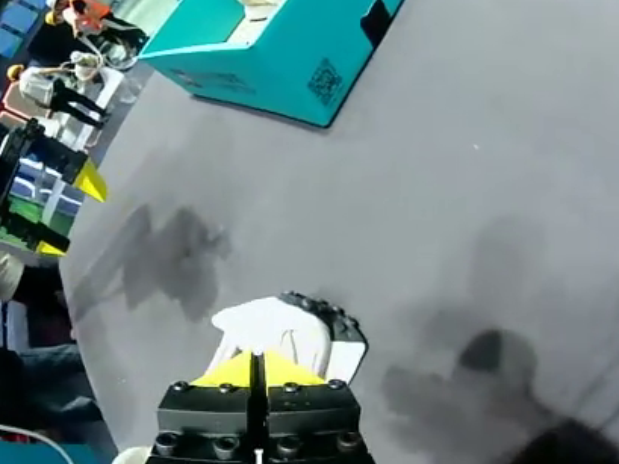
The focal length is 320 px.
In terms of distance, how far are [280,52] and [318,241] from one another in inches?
7.32

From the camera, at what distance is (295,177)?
0.359 metres

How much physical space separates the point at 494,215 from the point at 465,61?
17.4 centimetres

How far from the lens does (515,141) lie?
0.778ft

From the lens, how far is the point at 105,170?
73.1 centimetres

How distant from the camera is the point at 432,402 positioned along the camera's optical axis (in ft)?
0.711

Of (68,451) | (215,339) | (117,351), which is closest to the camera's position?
(215,339)

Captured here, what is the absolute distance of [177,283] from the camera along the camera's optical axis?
1.358 feet

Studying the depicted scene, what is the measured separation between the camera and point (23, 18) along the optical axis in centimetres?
331.2

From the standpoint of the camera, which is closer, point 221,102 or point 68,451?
point 221,102

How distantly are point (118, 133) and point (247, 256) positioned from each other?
681 millimetres

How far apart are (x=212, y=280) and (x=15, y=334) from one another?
473.8cm

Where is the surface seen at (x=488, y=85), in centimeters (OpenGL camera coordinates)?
(18.5, 14.4, -26.2)

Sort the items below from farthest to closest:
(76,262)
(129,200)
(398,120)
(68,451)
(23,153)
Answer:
(68,451) → (76,262) → (129,200) → (398,120) → (23,153)

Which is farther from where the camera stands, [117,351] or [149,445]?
[117,351]

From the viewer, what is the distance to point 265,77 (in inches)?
11.67

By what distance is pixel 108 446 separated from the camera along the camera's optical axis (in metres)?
1.467

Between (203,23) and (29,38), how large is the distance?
6.745 m

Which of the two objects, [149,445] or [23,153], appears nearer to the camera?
[23,153]

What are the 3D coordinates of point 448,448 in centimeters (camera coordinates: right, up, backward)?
(11.9, -16.8, -19.5)

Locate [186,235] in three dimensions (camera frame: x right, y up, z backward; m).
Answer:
(-0.174, -0.004, -0.434)

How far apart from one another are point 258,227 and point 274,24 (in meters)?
0.221

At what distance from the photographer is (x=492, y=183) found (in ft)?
0.795
